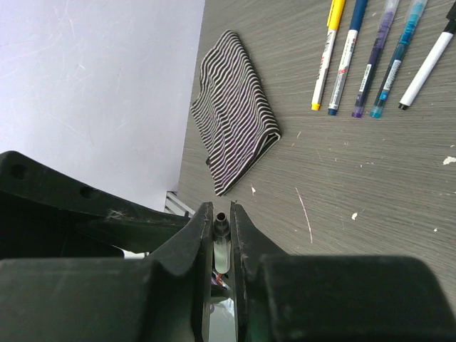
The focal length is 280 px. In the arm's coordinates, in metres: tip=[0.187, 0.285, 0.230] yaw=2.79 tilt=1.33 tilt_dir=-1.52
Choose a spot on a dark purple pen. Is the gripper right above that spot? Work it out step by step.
Dark purple pen: at (358, 105)
Going straight down, the gripper lands at: (416, 219)
Gap right in the image ≈ -0.036 m
Gap up in the image ≈ 0.130 m
Image right, in the arm's axes = (cos(yaw), sin(yaw)) = (cos(2.79), sin(2.79)) = (-0.939, 0.344)
Image up, in the arm's axes = (-sin(yaw), cos(yaw)) = (-0.344, -0.939)
Move = gap right × image right + gap up × image up = -0.036 × (-0.939, 0.344) + 0.130 × (-0.344, -0.939) = (-0.011, -0.134) m
Target = tip + move = (0.187, 0.285) + (-0.011, -0.134) = (0.176, 0.151) m
Distance to move = √((-0.011)² + (-0.134)²) = 0.134 m
Lined up (within 0.02 m)? 0.134 ≥ 0.02, so no
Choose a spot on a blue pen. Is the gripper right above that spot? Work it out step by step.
Blue pen: at (412, 19)
Going straight down, the gripper lands at: (416, 219)
Gap right in the image ≈ 0.031 m
Gap up in the image ≈ 0.190 m
Image right, in the arm's axes = (cos(yaw), sin(yaw)) = (cos(2.79), sin(2.79)) = (-0.939, 0.344)
Image up, in the arm's axes = (-sin(yaw), cos(yaw)) = (-0.344, -0.939)
Move = gap right × image right + gap up × image up = 0.031 × (-0.939, 0.344) + 0.190 × (-0.344, -0.939) = (-0.094, -0.168) m
Target = tip + move = (0.187, 0.285) + (-0.094, -0.168) = (0.093, 0.117) m
Distance to move = √((-0.094)² + (-0.168)²) = 0.193 m
Lined up (within 0.02 m)? 0.193 ≥ 0.02, so no
